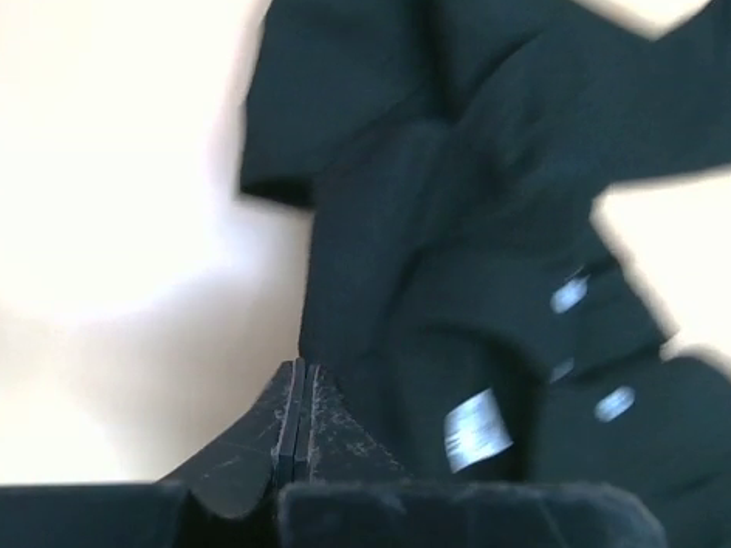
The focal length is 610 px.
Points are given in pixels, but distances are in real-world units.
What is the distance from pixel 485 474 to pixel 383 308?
92 mm

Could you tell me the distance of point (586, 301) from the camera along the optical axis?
331 millimetres

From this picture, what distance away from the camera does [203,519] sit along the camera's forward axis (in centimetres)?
3.9

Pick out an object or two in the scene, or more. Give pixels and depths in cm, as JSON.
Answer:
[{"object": "pale label", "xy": [479, 429], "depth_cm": 28.9}]

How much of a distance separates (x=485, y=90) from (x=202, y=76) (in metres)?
0.15

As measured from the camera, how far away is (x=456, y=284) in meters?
0.29

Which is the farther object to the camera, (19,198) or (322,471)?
(19,198)

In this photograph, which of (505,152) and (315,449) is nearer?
(315,449)

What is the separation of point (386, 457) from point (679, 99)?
360 mm

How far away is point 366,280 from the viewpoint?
0.903ft

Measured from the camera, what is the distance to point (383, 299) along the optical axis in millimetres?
281

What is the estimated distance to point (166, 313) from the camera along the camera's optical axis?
0.999 feet

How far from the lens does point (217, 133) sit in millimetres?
319

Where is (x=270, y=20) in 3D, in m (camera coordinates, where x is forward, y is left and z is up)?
(0.315, 0.049, 0.130)

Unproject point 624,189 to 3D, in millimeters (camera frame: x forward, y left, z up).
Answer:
(362, -150, 48)

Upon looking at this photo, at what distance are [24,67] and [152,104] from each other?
2.55 inches

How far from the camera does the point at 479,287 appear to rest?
0.29 meters

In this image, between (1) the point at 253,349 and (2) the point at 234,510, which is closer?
(2) the point at 234,510
